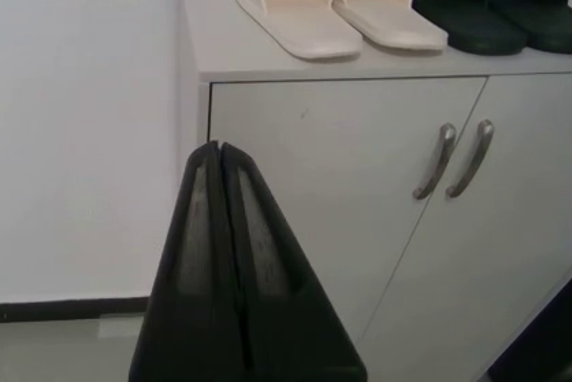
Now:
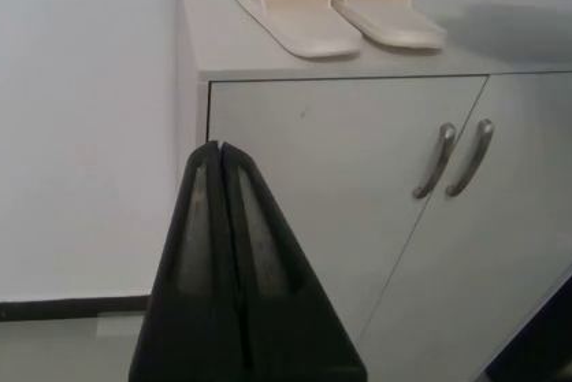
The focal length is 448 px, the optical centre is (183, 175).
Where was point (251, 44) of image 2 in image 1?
[251, 46]
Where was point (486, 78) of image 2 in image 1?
[485, 79]
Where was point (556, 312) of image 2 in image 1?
[558, 314]
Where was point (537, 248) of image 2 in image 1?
[538, 249]
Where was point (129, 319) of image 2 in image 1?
[129, 321]
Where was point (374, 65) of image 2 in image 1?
[374, 66]
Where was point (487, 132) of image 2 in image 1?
[487, 133]
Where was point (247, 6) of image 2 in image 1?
[247, 8]
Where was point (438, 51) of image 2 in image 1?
[438, 52]
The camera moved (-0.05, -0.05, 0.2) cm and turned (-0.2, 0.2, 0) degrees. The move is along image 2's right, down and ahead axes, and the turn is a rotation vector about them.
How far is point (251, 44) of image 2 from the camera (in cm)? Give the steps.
Same point in image 1: (251, 46)
Lens distortion: small
Without the rotation = (251, 46) rotated by (0.2, -0.2, 0) degrees = (249, 44)
Parallax in x = 249 − 251 = -2 px, too small to triangulate
Depth ≈ 34.2 cm
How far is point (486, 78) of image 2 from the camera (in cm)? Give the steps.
Same point in image 1: (485, 79)
Lens distortion: small
Without the rotation = (485, 79) rotated by (0.2, -0.2, 0) degrees = (483, 78)
Parallax in x = 483 − 486 = -3 px, too small to triangulate
Depth ≈ 34.3 cm
